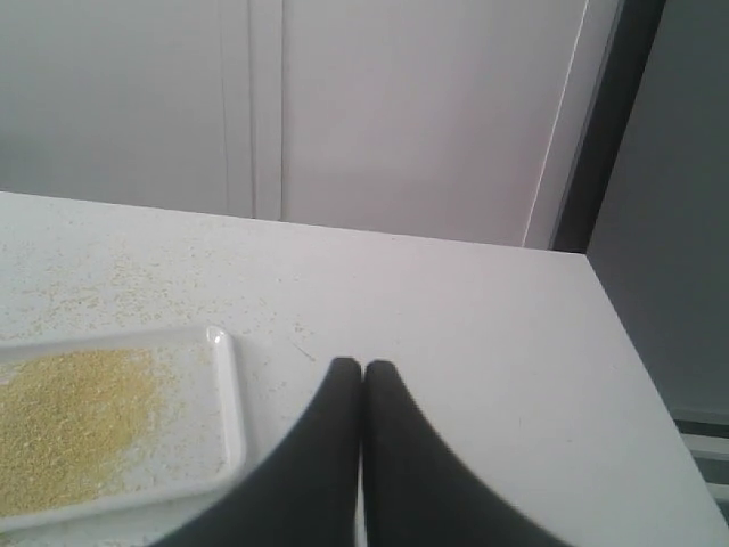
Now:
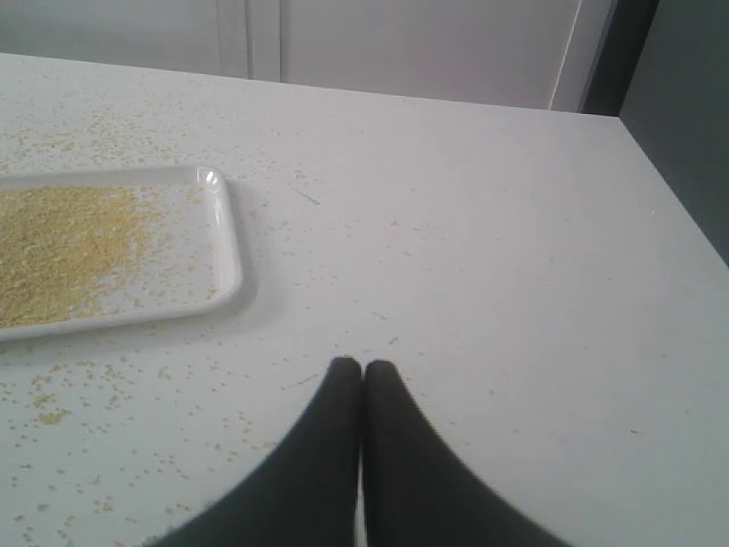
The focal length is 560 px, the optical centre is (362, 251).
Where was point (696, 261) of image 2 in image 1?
[647, 418]
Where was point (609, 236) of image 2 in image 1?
[572, 391]
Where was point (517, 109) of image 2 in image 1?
[494, 247]
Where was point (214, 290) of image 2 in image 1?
[222, 462]
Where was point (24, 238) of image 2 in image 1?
[58, 411]
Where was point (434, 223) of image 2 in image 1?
[416, 380]
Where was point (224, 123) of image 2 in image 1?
[232, 271]
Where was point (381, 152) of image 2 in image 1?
[370, 299]
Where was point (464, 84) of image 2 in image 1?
[450, 197]
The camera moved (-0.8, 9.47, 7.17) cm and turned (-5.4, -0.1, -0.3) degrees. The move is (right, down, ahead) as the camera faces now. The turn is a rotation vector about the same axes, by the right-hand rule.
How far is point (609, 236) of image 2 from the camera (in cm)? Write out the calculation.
In image 1: (572, 391)
Lens distortion: small
With the camera's turn undone = (572, 391) rotated by (5.4, 0.1, 0.3) degrees = (569, 337)
Parallax in y = 337 − 236 = 101 px
Pixels from centre = 337 − 251 = 86 px
Depth = (focal length × move down − pixels from centre × move ahead) / parallax = (560 × 9.47 − 86 × 7.17) / 101 = (5303.2 − 616.62) / 101 = 4686.58 / 101 = 46.4 cm
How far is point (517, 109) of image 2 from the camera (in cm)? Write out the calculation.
In image 1: (494, 247)
Lens distortion: small
With the camera's turn undone = (494, 247) rotated by (5.4, 0.1, 0.3) degrees = (496, 195)
Parallax in y = 195 − 109 = 86 px
Pixels from centre = 195 − 251 = -56 px
Depth = (focal length × move down − pixels from centre × move ahead) / parallax = (560 × 9.47 − (-56) × 7.17) / 86 = (5303.2 − (-401.52)) / 86 = 5704.72 / 86 = 66.3 cm
